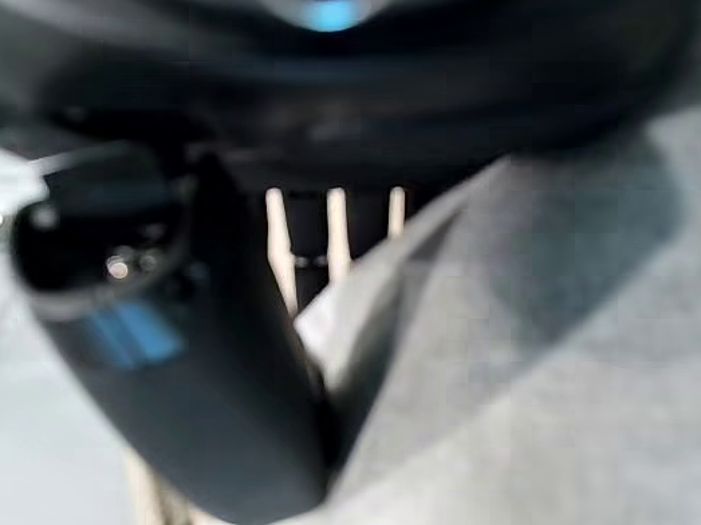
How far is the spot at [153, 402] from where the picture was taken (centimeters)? Its depth is about 6.1 cm.
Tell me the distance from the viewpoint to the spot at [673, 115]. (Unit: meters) Approximately 0.056 m.
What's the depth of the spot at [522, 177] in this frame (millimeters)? It's 70 mm away.
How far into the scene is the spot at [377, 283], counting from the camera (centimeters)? I'd estimate 8.6 cm.
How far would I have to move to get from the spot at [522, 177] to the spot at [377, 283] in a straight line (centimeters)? The distance is about 3.5 cm.
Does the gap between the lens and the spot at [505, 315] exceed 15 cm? No
